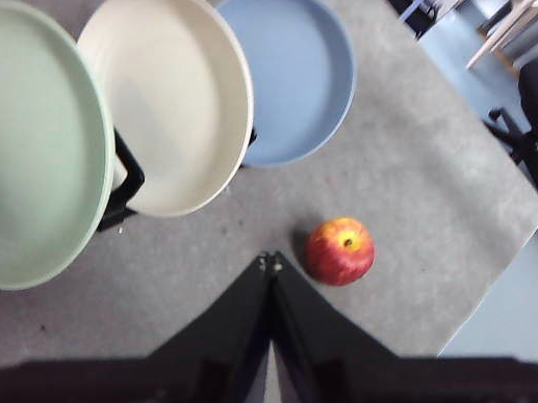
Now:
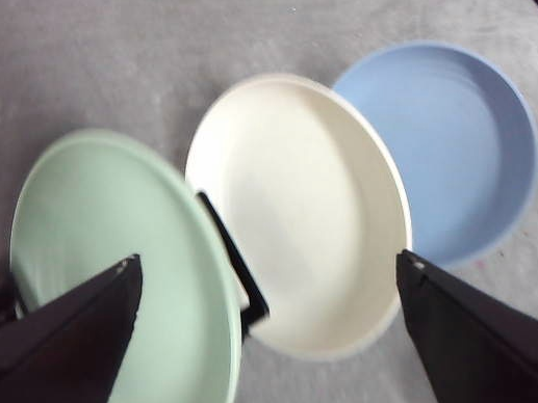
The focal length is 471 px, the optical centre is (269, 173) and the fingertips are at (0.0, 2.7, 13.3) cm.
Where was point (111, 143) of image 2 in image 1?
[13, 8]
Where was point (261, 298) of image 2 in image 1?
[137, 167]
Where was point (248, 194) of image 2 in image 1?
[128, 89]
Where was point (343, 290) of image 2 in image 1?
[205, 159]
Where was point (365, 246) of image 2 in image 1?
[222, 130]
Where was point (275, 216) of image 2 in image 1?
[151, 107]
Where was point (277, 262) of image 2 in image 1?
[153, 147]
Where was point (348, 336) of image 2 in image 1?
[208, 195]
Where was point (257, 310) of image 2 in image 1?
[134, 178]
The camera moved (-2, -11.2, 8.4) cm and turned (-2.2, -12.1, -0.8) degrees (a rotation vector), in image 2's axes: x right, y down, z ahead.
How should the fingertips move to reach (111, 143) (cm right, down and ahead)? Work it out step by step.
Same point in image 1: (13, 8)
Lens distortion: small
With the camera's turn undone = (13, 8) rotated by (2.2, 12.1, 0.8) degrees = (130, 0)
Disparity in y = 0 - 143 = -143 px
Pixels from centre = 0 - 173 = -173 px
Depth = (focal length * move down - pixels from centre * move ahead) / disparity = (471 * (-11.2) - (-173) * 8.4) / (-143) = (-5275.2 - (-1453.2)) / (-143) = -3822 / (-143) = 26.7 cm
Right of the camera = (x - centre x) * depth / focal length = (111 - 269) * 26.7 / 471 = -9.0 cm
Down from the camera = (y - centre y) * depth / focal length = (143 - 173) * 26.7 / 471 = -1.7 cm
From the fingertips = (right, down, depth) - fingertips = (-9.0, -1.7, 26.7) - (0.0, 2.7, 13.3) = (-9.0, -4.4, 13.4) cm
Between the fingers? no
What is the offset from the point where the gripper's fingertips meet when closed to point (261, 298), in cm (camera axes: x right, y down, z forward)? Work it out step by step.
Same point in image 1: (137, 167)
Lens distortion: small
With the camera's turn undone = (137, 167) rotated by (2.2, 12.1, 0.8) degrees = (240, 148)
Disparity in y = 148 - 298 = -150 px
Pixels from centre = 148 - 173 = -25 px
Depth = (focal length * move down - pixels from centre * move ahead) / disparity = (471 * (-11.2) - (-25) * 8.4) / (-150) = (-5275.2 - (-210)) / (-150) = -5065.2 / (-150) = 33.8 cm
Right of the camera = (x - centre x) * depth / focal length = (261 - 269) * 33.8 / 471 = -0.6 cm
Down from the camera = (y - centre y) * depth / focal length = (298 - 173) * 33.8 / 471 = 9.0 cm
From the fingertips = (right, down, depth) - fingertips = (-0.6, 9.0, 33.8) - (0.0, 2.7, 13.3) = (-0.6, 6.3, 20.5) cm
Between the fingers? no
